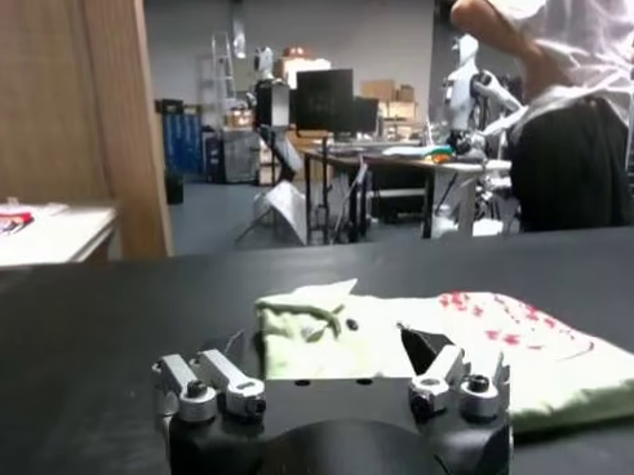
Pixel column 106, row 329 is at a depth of 44.1 cm.
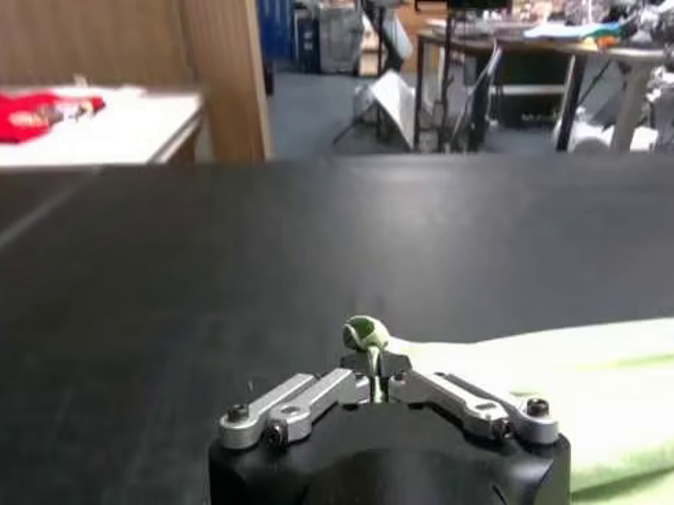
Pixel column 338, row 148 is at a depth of 324.9 cm.
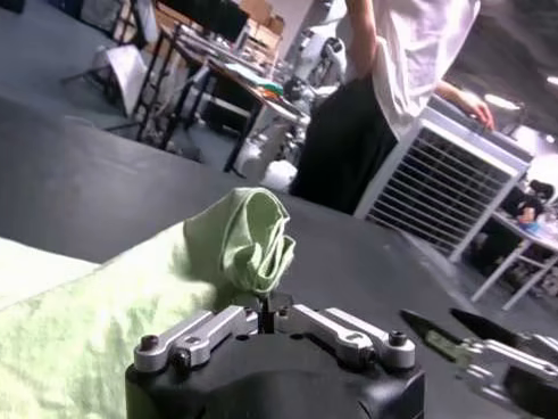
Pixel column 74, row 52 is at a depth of 376.4 cm.
